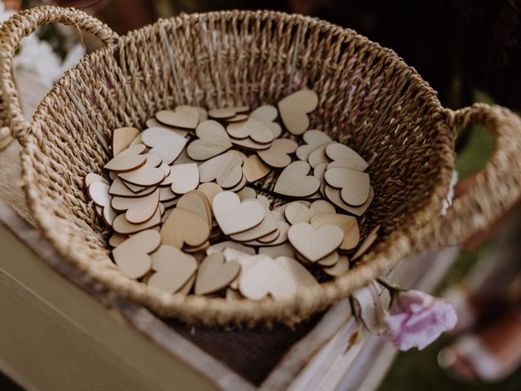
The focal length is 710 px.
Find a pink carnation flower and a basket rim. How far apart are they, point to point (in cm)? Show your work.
Pink carnation flower: at (418, 320), depth: about 50.3 cm
Basket rim: at (238, 307), depth: about 43.7 cm
Offset in the image plane: about 12.6 cm
Depth offset = 50.3 - 43.7 = 6.6 cm
Distance = sqrt(offset in the image plane^2 + depth offset^2) = sqrt(12.6^2 + 6.6^2) = 14.2 cm
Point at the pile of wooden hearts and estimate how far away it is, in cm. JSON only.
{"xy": [224, 214], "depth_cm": 56.1}
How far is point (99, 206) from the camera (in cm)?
56.2
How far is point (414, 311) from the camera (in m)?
0.503
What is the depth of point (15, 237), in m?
0.494
